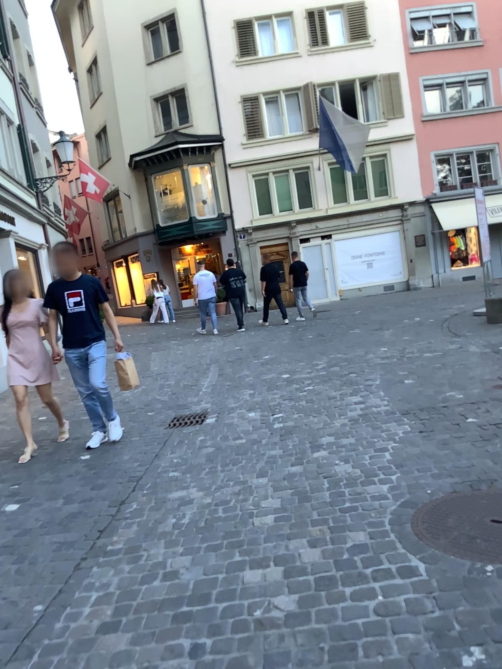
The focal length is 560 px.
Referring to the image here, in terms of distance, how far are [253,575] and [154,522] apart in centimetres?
90

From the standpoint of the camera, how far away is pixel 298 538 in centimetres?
260

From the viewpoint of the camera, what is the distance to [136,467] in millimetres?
4066

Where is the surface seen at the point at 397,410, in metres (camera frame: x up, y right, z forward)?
(-0.65, 1.16, 4.38)

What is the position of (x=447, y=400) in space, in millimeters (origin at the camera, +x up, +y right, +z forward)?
(-580, 1574, 4434)

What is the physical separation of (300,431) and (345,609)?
232cm

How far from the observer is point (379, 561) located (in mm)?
2277

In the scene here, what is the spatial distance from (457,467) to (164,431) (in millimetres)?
2687

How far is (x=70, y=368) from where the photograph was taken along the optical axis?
480 centimetres

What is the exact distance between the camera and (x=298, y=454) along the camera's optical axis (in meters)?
3.79

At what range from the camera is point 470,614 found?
73.6 inches

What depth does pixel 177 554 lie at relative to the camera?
266cm

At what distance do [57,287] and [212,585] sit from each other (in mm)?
3104

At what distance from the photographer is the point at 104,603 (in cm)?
233

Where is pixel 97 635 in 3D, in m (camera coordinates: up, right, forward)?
(-1.17, -0.58, 2.12)

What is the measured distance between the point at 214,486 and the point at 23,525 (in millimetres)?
1142

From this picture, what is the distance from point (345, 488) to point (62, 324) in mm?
2797

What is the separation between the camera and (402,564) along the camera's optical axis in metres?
2.23
